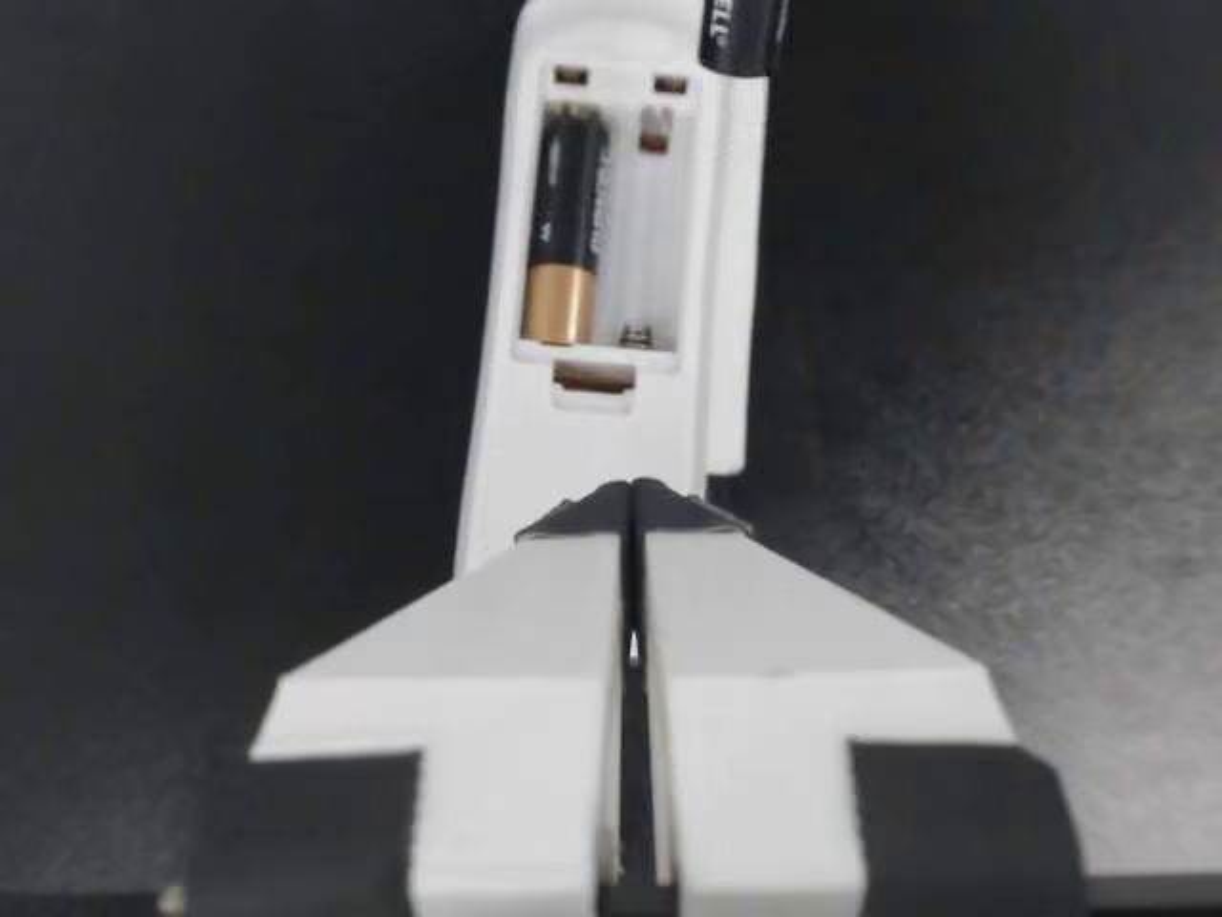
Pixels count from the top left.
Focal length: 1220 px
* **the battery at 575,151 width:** 13 millimetres
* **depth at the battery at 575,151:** 233 millimetres
